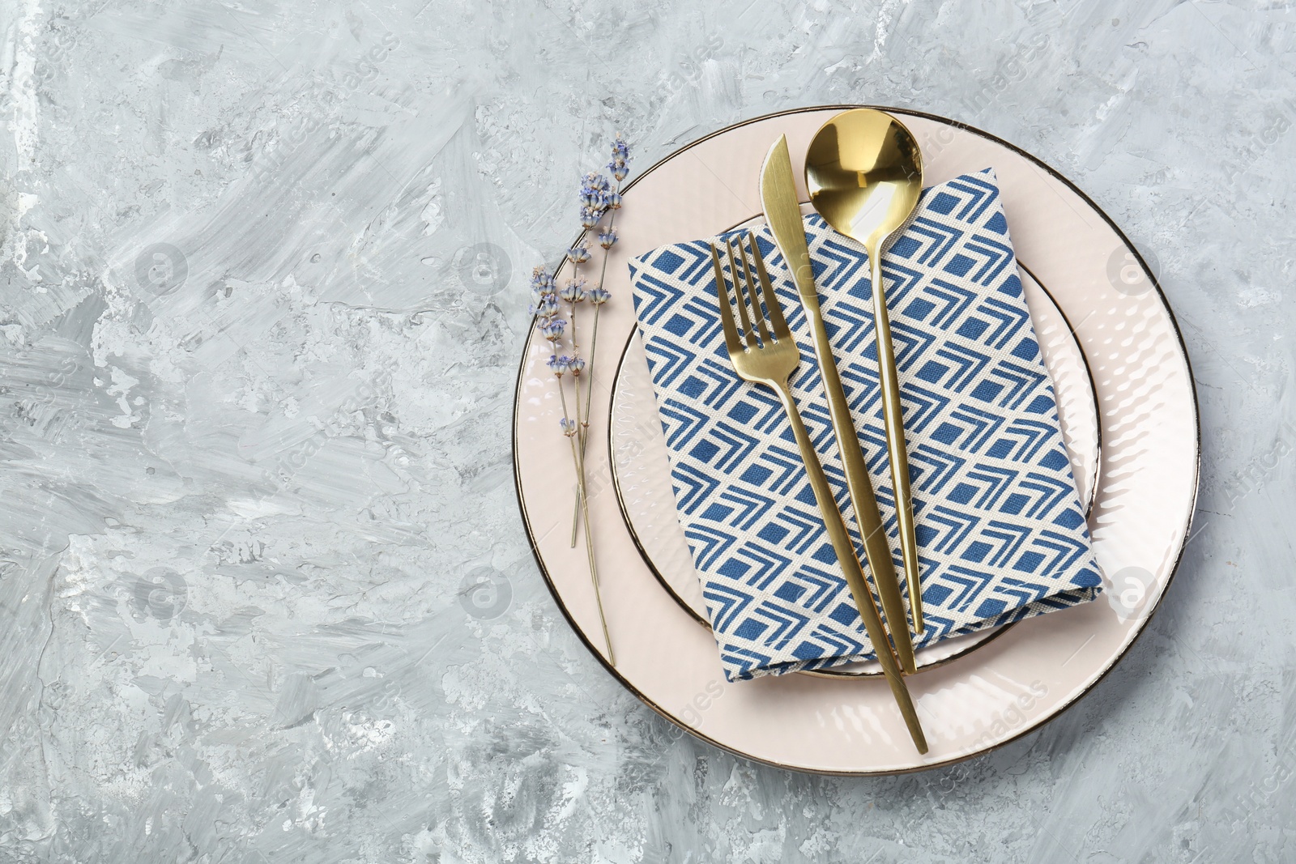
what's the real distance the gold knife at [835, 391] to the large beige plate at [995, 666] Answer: Approx. 12.6 cm
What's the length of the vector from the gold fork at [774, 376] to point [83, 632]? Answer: Approx. 35.1 cm
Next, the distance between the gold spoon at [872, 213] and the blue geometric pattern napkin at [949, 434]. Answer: Approx. 9.5 cm
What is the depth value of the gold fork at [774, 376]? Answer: Approx. 41.4 cm
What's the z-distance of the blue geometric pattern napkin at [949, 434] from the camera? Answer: Approx. 40.8 cm
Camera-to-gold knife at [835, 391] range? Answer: Approx. 41.1 cm
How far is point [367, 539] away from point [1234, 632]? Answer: Approx. 40.1 cm
